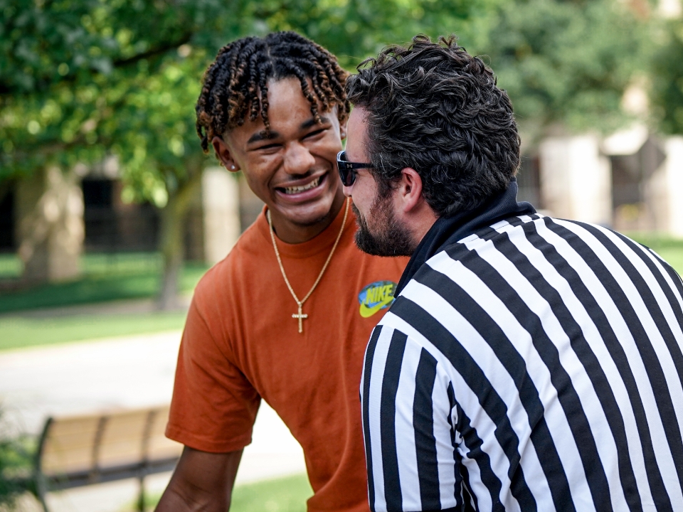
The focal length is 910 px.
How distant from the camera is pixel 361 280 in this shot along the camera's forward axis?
2501 mm

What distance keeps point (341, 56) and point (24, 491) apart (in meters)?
3.19

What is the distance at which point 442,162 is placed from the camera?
1783mm

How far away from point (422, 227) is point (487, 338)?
14.5 inches

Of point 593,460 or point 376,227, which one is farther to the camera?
point 376,227

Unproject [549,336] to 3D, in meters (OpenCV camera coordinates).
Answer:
(0.37, 0.14, 1.59)

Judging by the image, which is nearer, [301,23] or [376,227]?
[376,227]

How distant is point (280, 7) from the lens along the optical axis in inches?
208

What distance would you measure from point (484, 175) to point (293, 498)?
4991 mm

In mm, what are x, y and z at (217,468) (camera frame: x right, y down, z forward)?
(-356, 612, 2612)

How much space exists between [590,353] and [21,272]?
26864mm

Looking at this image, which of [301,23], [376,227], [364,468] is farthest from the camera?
[301,23]

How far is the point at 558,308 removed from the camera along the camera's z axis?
5.33ft

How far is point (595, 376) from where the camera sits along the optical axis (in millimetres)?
1584

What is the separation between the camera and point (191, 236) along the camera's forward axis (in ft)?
102

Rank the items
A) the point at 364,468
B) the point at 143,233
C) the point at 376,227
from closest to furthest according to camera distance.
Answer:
the point at 376,227 → the point at 364,468 → the point at 143,233

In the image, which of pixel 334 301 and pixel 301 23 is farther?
pixel 301 23

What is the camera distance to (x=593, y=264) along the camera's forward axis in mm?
1705

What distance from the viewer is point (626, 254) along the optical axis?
5.76 ft

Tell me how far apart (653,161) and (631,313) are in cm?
1574

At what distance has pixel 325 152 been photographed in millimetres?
2561

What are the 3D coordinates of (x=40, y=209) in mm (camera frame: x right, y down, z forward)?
(-8721, -1349, 26454)

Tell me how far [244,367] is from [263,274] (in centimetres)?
27
